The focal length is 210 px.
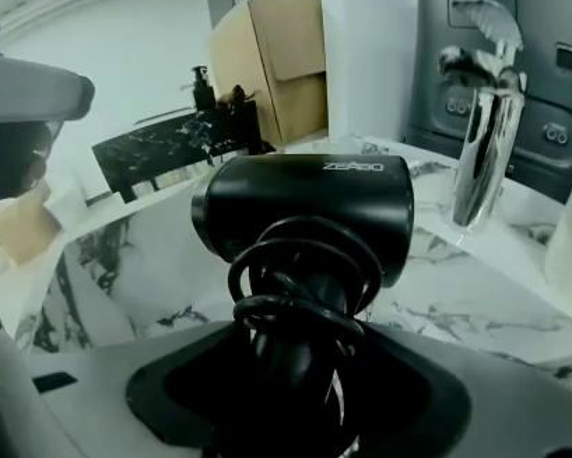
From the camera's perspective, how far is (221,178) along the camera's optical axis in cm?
11.9

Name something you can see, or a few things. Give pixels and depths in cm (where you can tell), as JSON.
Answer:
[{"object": "black dryer", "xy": [302, 209], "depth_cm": 10.6}, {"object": "brown box", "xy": [273, 63], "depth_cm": 49.3}, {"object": "shiny tap", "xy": [481, 139], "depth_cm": 12.5}, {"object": "white marble counter", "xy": [488, 304]}, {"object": "black cord", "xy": [297, 301]}, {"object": "big dark bin", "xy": [522, 7]}]

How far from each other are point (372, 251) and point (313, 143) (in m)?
0.238

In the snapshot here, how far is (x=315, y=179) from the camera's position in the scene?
0.107 m

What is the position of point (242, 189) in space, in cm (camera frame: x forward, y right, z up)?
(11.3, -2.4, 2.1)

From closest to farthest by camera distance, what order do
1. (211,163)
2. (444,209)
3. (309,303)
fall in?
(309,303)
(444,209)
(211,163)

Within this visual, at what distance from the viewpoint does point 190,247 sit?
0.838 ft

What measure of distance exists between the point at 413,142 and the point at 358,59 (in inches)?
11.75

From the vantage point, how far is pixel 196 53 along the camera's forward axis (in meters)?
2.091

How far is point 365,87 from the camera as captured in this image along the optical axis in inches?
22.05

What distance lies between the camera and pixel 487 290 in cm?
14.1

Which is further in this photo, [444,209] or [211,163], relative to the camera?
[211,163]

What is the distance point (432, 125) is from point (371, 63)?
28.9cm

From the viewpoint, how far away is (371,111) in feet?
2.041

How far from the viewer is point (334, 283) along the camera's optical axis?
9.7cm

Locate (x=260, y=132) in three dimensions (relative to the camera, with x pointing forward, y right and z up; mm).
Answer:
(719, -95, 350)

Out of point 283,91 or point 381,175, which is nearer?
point 381,175

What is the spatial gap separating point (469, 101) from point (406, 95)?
424mm
